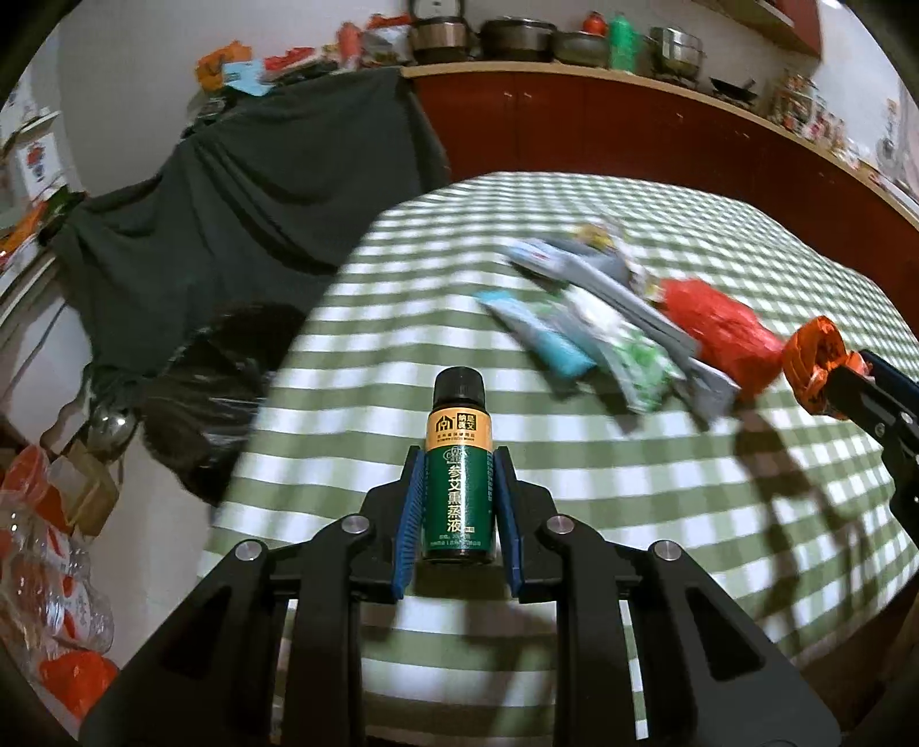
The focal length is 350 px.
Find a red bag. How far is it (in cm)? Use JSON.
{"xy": [738, 346], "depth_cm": 13.9}
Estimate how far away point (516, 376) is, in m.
0.182
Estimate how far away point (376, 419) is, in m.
0.165
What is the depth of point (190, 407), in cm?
31.8
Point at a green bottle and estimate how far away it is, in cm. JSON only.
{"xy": [458, 447], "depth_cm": 11.1}
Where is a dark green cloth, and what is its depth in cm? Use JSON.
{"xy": [263, 203], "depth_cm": 113.7}
